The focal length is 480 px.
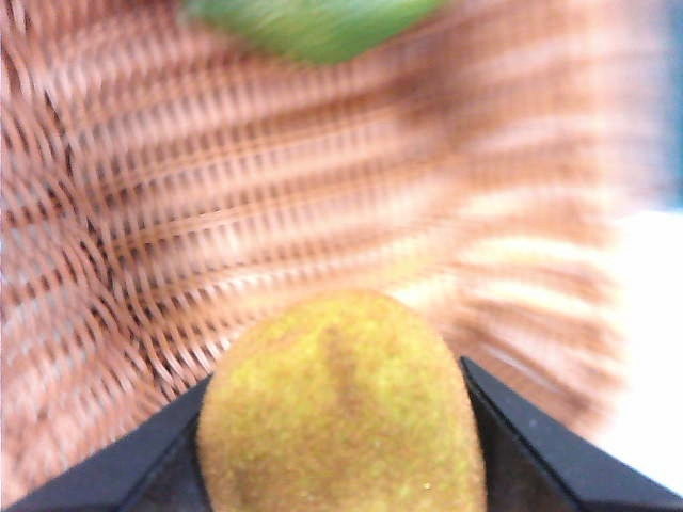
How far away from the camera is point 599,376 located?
0.157 meters

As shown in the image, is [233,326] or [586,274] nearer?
[586,274]

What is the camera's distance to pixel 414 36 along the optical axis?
0.161 metres

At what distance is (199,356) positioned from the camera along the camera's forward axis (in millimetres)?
187

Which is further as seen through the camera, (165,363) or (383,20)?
(165,363)

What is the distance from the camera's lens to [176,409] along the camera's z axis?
3.78 inches

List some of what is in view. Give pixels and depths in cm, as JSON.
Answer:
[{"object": "yellow-brown fruit", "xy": [342, 410], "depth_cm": 7.9}, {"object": "blurred basket weave", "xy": [215, 213], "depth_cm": 17.6}, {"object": "green fruit", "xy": [315, 24], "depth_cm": 12.3}]

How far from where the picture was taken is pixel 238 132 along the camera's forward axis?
0.170 meters

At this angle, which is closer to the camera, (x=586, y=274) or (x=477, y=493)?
(x=477, y=493)

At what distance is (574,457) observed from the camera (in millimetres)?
78

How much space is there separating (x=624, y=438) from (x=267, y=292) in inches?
7.27

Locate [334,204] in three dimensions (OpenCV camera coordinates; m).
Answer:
(-0.006, -0.020, 0.180)

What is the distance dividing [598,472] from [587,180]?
9.4 cm

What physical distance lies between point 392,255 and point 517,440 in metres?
0.109

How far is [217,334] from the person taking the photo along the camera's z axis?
186 millimetres

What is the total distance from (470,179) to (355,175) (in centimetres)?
4.1

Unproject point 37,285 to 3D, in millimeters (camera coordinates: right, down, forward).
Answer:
(-100, 9, 156)

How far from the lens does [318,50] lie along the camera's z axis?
0.132 m
